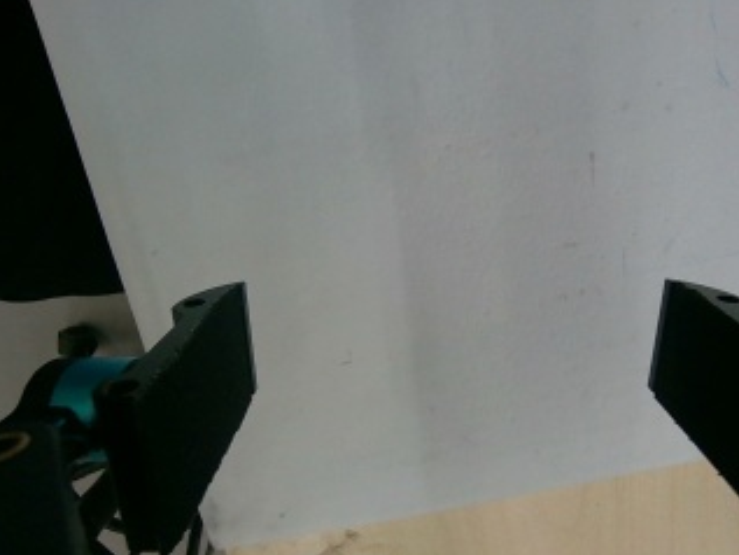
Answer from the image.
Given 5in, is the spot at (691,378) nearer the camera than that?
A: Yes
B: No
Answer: A: Yes
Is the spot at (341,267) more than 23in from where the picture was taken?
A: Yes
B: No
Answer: B: No
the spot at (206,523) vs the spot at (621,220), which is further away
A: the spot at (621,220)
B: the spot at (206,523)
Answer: B: the spot at (206,523)
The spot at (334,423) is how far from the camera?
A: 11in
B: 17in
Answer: A: 11in
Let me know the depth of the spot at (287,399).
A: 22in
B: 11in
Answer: B: 11in
